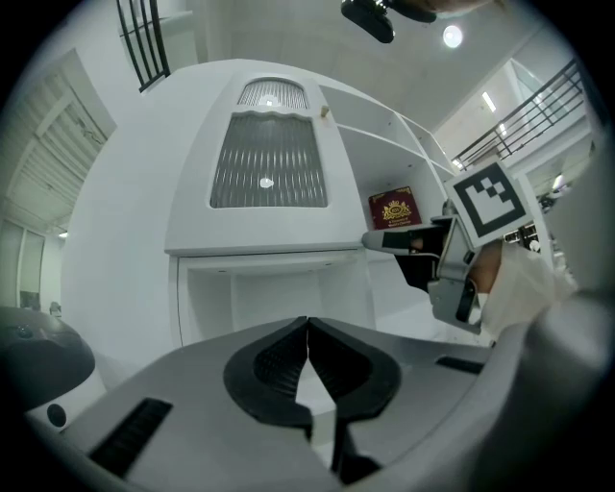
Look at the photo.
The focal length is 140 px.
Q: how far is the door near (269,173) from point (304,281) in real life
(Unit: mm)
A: 310
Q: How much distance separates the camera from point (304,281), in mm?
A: 426
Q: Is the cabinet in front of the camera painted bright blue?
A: No, it's white.
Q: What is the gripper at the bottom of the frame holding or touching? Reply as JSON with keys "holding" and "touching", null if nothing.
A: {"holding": null, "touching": null}
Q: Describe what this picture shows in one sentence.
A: A fisheye wrist view of a white cabinet with a ribbed glass panel and open shelves, one holding a dark red box with gold markings, with a second gripper bearing a black-and-white marker on the right.
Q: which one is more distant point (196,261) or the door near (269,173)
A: door near (269,173)
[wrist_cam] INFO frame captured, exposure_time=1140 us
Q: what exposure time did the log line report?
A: 1140 us
